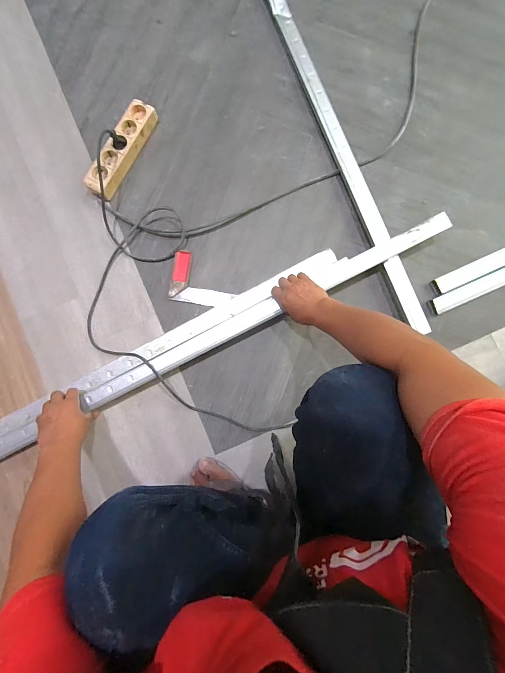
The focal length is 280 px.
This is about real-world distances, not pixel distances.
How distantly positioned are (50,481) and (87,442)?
24.5cm

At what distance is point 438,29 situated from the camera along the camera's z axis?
0.77m

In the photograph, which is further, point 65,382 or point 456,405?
point 65,382

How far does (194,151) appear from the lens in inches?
28.54

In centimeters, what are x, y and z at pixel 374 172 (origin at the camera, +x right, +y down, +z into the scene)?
(31.5, -42.2, 72.6)

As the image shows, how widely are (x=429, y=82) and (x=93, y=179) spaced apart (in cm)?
91.3

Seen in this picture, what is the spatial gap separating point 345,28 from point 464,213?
60.1 centimetres

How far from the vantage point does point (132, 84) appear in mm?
743

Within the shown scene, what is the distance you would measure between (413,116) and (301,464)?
2.986ft

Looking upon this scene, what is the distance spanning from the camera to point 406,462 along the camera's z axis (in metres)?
0.31

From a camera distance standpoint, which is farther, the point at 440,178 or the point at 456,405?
the point at 440,178

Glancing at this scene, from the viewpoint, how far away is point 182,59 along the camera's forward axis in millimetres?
749

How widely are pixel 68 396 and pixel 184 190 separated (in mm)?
558

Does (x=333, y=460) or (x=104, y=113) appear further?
(x=104, y=113)

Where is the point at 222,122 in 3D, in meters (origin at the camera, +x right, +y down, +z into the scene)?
(-0.077, -0.555, 0.731)

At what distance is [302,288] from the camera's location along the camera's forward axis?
22.73 inches

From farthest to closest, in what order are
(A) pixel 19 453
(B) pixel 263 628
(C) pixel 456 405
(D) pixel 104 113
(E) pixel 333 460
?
(D) pixel 104 113, (A) pixel 19 453, (E) pixel 333 460, (C) pixel 456 405, (B) pixel 263 628

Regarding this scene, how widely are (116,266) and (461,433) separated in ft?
2.40

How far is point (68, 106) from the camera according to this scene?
0.73 m

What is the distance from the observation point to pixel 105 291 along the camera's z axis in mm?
695

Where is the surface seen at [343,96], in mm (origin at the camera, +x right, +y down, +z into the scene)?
(233, -619, 726)

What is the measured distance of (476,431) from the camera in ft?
0.76

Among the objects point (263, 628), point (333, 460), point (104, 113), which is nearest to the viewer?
point (263, 628)
